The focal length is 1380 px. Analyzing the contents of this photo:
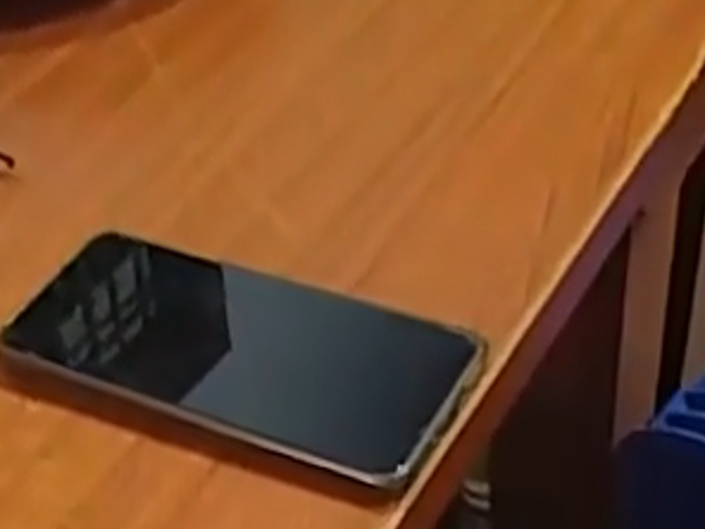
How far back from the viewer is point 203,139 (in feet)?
2.021

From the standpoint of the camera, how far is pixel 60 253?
0.549 m

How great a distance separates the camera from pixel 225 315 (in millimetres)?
504

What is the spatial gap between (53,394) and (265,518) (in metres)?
0.094

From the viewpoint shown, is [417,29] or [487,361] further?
[417,29]

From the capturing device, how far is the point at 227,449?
0.451 m

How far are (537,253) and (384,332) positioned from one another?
7.9 cm

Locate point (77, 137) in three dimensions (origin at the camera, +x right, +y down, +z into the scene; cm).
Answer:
(-12.5, -5.8, 62.2)

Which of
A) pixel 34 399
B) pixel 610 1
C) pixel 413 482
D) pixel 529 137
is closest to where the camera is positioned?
pixel 413 482

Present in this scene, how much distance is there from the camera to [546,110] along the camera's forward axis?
0.589 meters

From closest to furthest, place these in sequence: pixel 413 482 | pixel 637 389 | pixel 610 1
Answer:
pixel 413 482, pixel 610 1, pixel 637 389

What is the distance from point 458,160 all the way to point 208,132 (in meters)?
0.117

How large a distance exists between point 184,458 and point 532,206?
17.9 centimetres

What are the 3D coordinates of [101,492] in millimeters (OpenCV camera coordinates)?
(-83, 75, 449)

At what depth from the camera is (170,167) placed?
0.608 m

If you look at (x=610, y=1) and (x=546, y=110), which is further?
(x=610, y=1)

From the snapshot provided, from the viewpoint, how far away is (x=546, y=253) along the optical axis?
53.1 cm

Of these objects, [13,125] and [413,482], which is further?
[13,125]

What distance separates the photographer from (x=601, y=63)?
61.9cm

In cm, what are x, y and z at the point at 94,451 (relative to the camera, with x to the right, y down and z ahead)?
(-8.8, 6.4, 46.4)

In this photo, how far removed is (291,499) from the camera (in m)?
0.440

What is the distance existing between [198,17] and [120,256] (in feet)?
0.680

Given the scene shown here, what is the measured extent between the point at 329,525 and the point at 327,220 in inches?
6.13
